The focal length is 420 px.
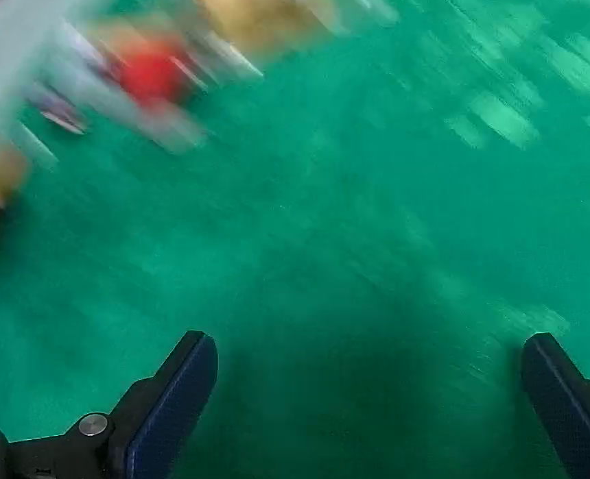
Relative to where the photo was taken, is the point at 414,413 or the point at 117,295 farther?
the point at 117,295

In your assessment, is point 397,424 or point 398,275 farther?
point 398,275

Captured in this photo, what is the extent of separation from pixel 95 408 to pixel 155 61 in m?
0.182

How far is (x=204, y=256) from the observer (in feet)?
0.558

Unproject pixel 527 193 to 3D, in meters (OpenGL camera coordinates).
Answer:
(0.086, 0.017, -0.140)

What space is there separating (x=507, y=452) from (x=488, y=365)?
28 millimetres

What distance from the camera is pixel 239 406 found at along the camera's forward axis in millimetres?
134

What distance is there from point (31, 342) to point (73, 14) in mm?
451

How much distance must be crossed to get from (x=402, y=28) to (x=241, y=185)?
13.2cm

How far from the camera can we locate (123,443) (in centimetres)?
7.1

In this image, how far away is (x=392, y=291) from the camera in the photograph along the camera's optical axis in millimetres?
138

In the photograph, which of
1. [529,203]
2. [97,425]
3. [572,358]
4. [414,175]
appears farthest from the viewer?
[414,175]

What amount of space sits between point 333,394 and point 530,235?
86mm

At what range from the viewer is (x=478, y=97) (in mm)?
171

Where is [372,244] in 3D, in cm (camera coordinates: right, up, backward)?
(2.7, -0.2, -14.9)

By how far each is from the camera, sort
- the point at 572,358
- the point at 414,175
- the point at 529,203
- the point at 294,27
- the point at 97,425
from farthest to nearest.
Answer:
the point at 294,27 > the point at 414,175 > the point at 529,203 > the point at 572,358 > the point at 97,425

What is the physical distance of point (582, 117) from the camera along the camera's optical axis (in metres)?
0.149

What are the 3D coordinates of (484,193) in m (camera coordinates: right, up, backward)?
(0.070, 0.017, -0.146)

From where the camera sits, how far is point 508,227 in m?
0.136

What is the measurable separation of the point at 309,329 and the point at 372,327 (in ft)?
0.071

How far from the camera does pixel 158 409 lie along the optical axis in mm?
84

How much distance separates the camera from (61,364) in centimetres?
16.6

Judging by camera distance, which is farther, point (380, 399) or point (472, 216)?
point (472, 216)
